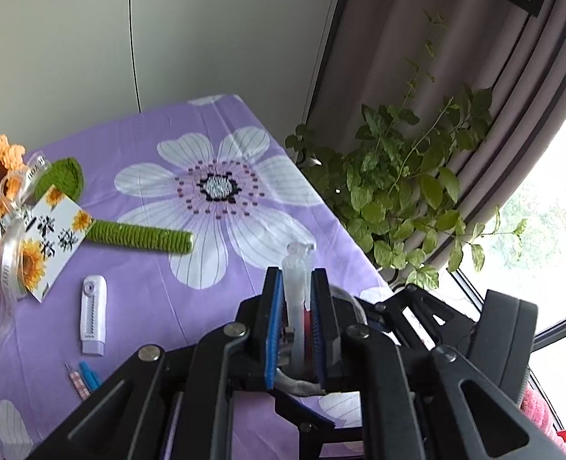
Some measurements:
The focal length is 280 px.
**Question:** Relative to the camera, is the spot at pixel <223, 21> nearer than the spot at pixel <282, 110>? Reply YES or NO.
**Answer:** YES.

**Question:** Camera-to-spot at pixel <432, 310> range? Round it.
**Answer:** 7 in.

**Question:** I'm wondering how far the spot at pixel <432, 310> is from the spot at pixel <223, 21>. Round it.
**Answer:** 27 in.

